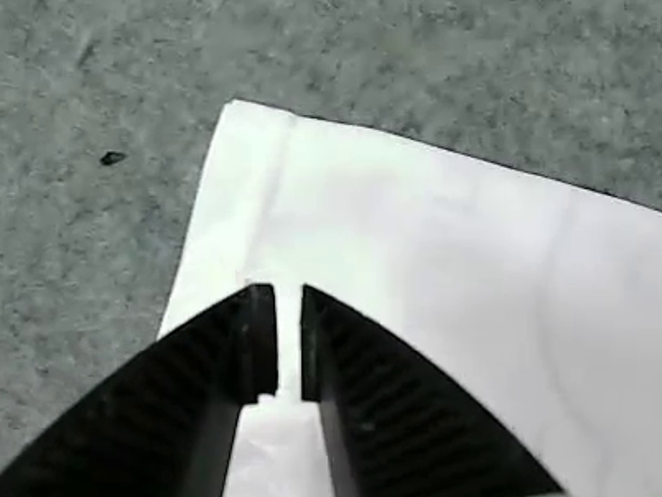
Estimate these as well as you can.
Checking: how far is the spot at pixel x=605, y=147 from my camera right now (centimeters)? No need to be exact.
~21cm
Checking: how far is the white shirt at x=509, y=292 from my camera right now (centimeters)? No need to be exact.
~21cm
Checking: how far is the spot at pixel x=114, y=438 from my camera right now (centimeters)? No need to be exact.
~9cm
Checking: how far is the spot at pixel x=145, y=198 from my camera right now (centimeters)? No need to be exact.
~21cm
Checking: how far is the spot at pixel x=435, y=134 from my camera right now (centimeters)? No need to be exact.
~21cm
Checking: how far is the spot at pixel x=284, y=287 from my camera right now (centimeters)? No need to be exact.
~21cm
